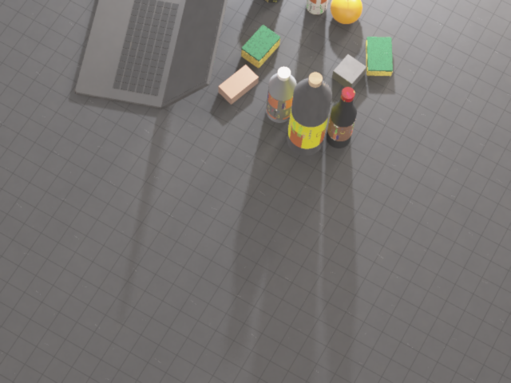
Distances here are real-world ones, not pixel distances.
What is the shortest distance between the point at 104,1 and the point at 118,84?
0.237m

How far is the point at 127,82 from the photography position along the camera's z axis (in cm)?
321.6

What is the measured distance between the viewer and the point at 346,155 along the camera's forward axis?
3175 millimetres

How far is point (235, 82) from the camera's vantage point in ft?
10.525

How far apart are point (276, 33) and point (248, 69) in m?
0.143

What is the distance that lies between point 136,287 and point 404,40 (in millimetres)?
928

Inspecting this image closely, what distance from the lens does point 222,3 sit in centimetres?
313.3

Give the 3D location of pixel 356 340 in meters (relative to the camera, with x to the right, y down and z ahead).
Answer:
(0.229, 0.338, 2.992)

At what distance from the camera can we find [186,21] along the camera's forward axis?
128.47 inches

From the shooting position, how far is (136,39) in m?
3.265

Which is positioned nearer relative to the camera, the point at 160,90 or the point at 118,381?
the point at 118,381

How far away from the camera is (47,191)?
3107 millimetres

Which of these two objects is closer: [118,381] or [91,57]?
[118,381]

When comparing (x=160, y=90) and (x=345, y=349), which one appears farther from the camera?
(x=160, y=90)

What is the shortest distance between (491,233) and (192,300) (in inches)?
28.44

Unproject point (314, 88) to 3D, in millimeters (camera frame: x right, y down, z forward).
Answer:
(132, -229, 2914)

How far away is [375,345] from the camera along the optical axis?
9.808 feet
